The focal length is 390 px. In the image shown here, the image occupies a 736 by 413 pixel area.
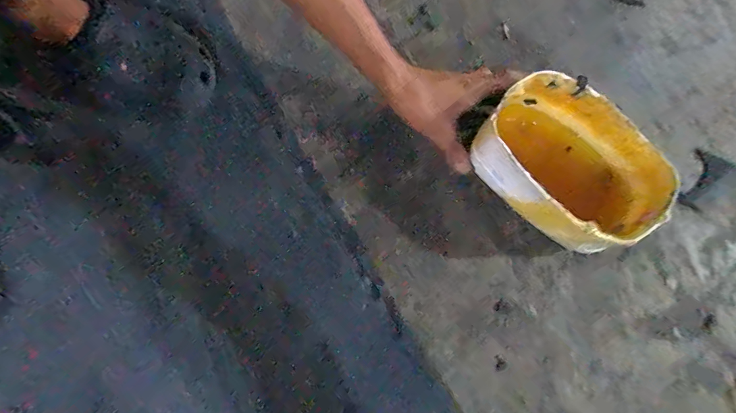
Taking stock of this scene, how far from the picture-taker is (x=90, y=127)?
36.3 cm

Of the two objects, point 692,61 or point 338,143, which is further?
point 692,61

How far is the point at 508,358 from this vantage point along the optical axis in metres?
0.44

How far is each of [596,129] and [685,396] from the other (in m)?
0.32

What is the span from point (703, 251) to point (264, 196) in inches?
20.94

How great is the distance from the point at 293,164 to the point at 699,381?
1.725 feet

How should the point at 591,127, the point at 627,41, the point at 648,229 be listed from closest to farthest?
the point at 648,229
the point at 591,127
the point at 627,41

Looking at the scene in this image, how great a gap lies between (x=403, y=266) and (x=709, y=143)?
1.413 ft

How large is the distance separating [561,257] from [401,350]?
0.21m

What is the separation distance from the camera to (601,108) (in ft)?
1.36

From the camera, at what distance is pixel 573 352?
446mm

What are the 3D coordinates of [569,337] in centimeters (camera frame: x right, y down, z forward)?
(23.0, 14.9, 45.0)

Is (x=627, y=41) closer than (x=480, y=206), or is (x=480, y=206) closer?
(x=480, y=206)

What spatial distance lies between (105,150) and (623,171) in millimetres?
534

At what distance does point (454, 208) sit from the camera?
0.47 m

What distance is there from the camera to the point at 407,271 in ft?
1.53

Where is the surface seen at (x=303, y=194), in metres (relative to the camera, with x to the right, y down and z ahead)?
(-0.077, -0.014, 0.466)

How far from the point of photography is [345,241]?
0.47m

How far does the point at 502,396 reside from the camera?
43.5 cm

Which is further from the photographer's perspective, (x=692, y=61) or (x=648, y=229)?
(x=692, y=61)

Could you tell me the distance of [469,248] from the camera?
46.9cm

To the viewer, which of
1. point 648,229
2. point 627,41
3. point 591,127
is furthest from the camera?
point 627,41

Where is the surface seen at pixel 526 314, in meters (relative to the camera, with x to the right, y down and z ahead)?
(0.184, 0.125, 0.456)
